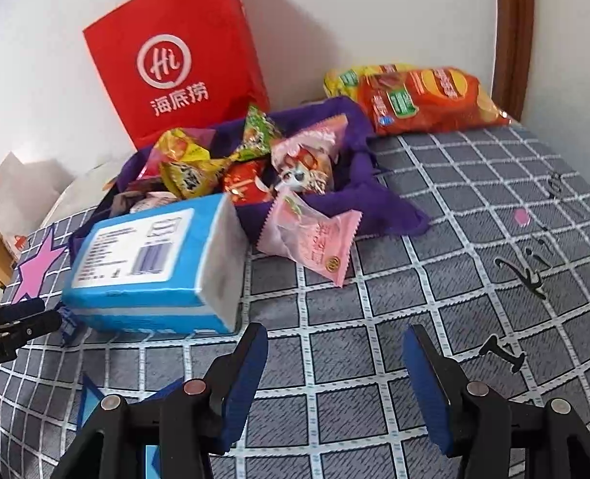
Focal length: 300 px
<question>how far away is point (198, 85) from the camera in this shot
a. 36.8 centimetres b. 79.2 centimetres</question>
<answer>a</answer>
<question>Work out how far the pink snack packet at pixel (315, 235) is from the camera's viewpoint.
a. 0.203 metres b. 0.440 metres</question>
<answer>a</answer>
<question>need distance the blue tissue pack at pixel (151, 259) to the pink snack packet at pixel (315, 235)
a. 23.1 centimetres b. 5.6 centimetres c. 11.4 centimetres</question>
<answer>c</answer>
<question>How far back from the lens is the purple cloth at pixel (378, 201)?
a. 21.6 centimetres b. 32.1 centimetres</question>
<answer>a</answer>
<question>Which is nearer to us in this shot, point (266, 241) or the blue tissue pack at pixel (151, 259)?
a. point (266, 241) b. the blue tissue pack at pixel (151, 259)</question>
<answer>b</answer>
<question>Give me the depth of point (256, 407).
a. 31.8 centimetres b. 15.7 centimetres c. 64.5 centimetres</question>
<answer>b</answer>
